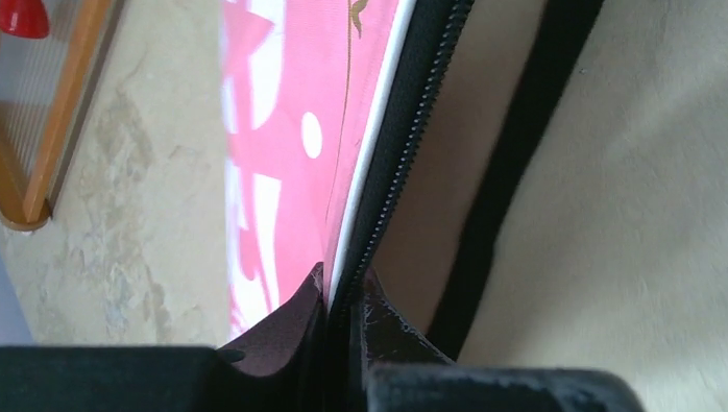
further back: the spot at (x=407, y=298) or the spot at (x=722, y=91) - the spot at (x=407, y=298)
further back: the spot at (x=696, y=248) or the spot at (x=475, y=126) - the spot at (x=475, y=126)
further back: the spot at (x=433, y=65) or the spot at (x=716, y=386) - the spot at (x=716, y=386)
the spot at (x=433, y=65) ↔ the spot at (x=650, y=173) distance - 12.1 centimeters
the spot at (x=650, y=173) camera distance - 16.0 centimeters
